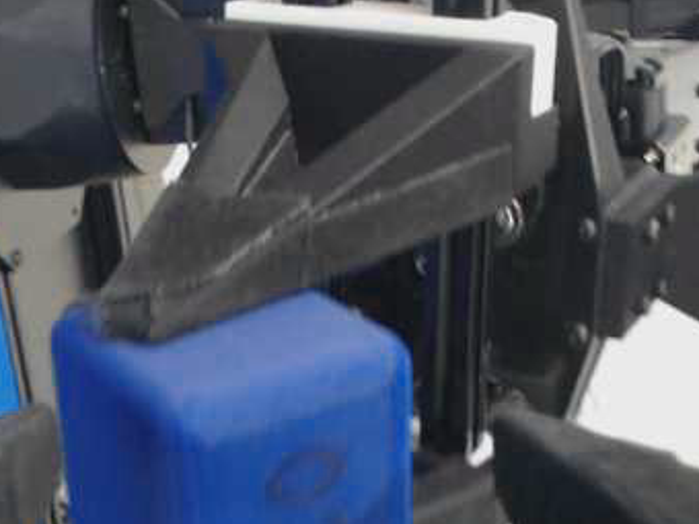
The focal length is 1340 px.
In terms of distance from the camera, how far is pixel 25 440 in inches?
5.39

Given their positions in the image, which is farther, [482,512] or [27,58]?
[27,58]

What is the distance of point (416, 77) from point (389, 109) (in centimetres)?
1.6

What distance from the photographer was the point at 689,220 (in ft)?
0.92

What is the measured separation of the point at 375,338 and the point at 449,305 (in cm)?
7.5

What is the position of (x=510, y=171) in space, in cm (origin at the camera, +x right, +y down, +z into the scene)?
(2.6, -1.5, 22.1)

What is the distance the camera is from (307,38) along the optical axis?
9.07 inches

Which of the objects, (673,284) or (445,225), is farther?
(673,284)

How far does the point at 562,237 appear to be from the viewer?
0.859ft

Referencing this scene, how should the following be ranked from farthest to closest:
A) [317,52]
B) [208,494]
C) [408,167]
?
[317,52] > [408,167] > [208,494]

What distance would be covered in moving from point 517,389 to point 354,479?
10.6 centimetres

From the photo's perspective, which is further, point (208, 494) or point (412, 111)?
point (412, 111)

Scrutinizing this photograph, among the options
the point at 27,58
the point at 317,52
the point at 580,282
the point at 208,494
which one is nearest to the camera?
the point at 208,494

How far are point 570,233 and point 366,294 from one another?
41 millimetres

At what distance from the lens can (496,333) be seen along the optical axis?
0.905ft

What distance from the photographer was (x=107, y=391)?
0.17m

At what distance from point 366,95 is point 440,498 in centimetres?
7.0

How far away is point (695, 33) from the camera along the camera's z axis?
44.6 cm

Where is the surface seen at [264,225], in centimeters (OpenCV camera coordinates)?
(-1.2, -0.5, 18.8)

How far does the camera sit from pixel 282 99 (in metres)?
0.23

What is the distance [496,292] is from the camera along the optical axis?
0.897ft

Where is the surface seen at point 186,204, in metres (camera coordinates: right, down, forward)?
(-0.024, -0.008, 0.194)
